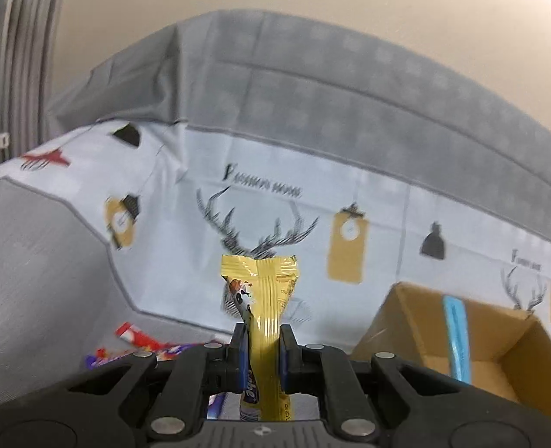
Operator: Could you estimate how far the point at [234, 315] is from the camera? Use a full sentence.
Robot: The z-distance from the camera to the point at [234, 315] is 0.416 m.
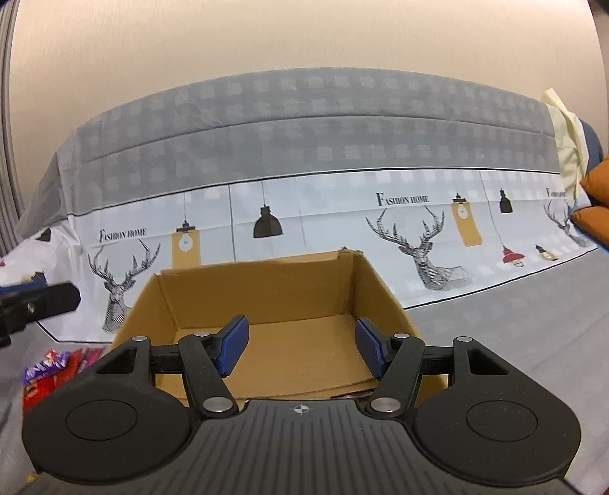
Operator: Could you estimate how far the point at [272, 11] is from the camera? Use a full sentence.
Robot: The z-distance from the camera to the point at [272, 11] is 0.575 m.
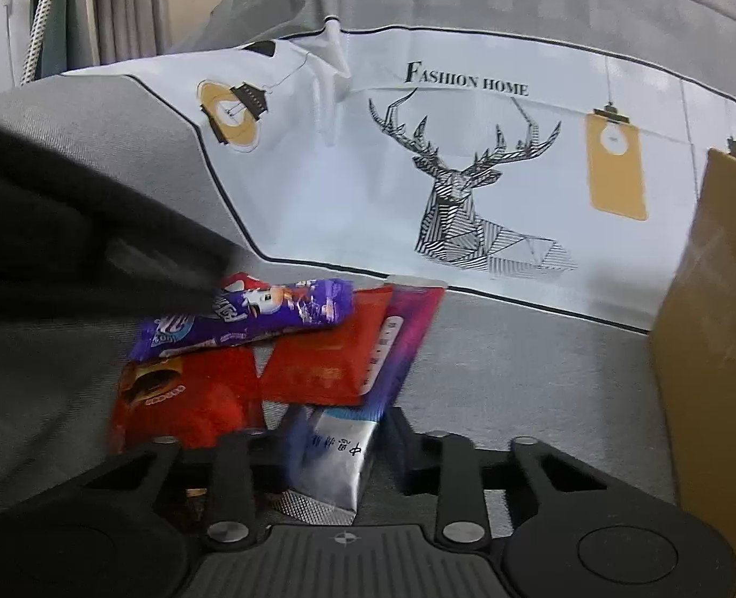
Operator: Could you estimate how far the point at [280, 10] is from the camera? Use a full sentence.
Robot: The z-distance from the camera to the point at [280, 10] is 0.417 m.
